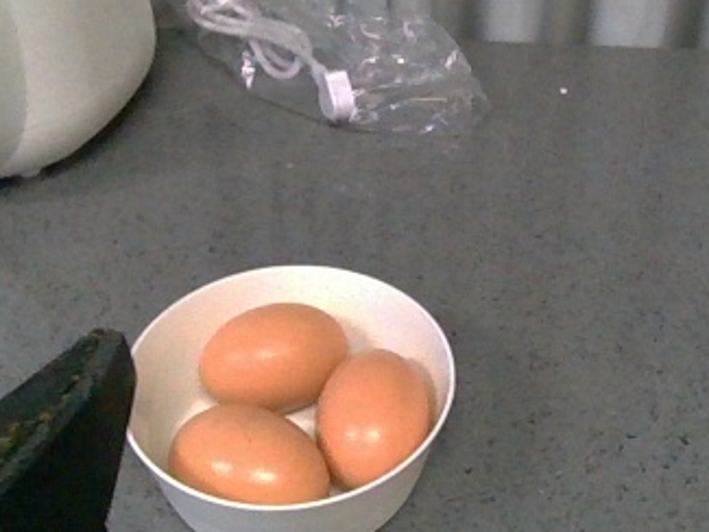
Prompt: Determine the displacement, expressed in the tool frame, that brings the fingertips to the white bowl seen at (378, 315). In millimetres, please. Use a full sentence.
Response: Shift 16 millimetres to the left, 162 millimetres down and 201 millimetres forward.

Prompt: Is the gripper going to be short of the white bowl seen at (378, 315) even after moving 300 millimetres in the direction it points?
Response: Nope

